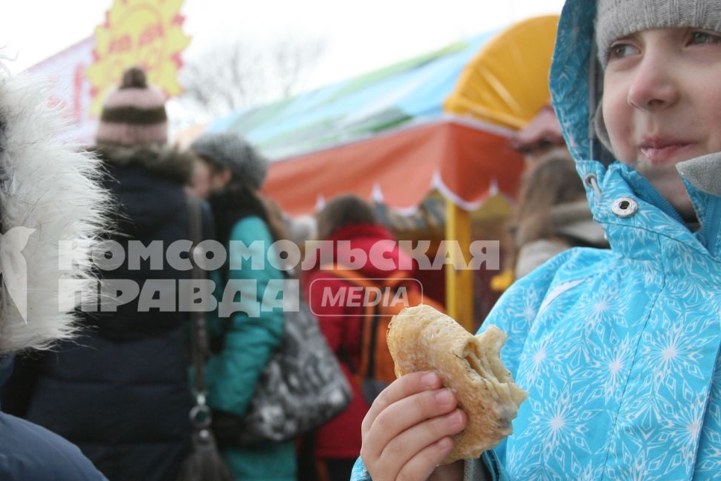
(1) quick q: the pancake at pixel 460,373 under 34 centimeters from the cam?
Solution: Nope.
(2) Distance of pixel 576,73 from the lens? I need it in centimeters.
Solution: 83.5 centimeters.
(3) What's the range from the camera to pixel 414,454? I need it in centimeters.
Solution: 61.8 centimeters.
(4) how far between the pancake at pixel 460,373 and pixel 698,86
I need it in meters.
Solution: 0.253 meters.
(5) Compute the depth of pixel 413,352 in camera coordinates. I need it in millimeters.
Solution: 653 millimeters.
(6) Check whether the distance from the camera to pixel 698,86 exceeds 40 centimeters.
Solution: Yep.
